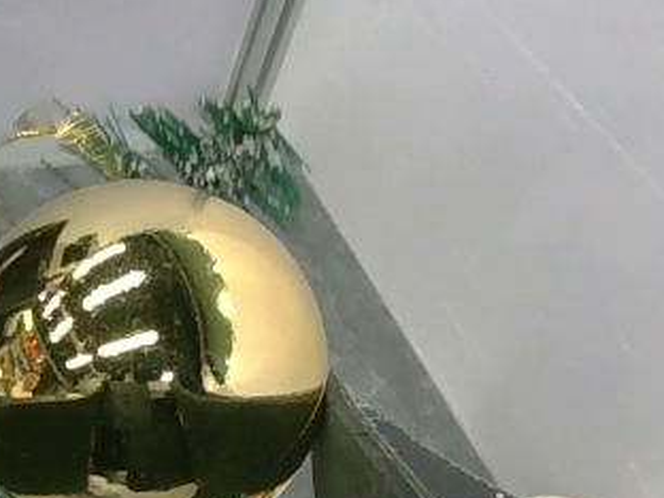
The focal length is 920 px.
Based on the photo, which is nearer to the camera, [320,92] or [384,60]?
[384,60]

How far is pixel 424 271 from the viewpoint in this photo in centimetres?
71.8

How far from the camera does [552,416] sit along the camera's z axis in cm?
63.4

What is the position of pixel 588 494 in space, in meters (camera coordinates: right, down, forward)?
(0.158, 0.157, 0.616)

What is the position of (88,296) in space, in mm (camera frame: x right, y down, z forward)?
(-34, 7, 124)

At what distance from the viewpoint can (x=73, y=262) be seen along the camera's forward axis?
0.420 feet

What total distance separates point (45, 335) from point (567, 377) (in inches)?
21.12

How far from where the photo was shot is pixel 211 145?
18.4cm

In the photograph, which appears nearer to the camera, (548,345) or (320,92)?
(548,345)

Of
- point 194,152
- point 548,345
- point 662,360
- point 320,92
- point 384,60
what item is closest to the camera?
point 194,152

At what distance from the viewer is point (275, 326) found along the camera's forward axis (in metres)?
0.129

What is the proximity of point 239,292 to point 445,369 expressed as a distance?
59.7 cm

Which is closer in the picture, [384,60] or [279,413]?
[279,413]

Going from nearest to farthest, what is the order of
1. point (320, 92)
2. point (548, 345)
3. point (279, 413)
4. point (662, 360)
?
point (279, 413), point (662, 360), point (548, 345), point (320, 92)

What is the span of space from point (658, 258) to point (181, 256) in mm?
472

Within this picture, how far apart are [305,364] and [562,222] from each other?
19.66 inches

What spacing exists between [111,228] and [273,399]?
0.035 m

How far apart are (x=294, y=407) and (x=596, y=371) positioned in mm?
505

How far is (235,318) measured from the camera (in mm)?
126

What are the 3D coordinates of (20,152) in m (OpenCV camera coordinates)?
(-0.260, -0.081, 0.737)

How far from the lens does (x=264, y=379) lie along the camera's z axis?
4.88 inches

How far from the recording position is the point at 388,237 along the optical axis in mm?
747

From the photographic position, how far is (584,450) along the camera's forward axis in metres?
0.616
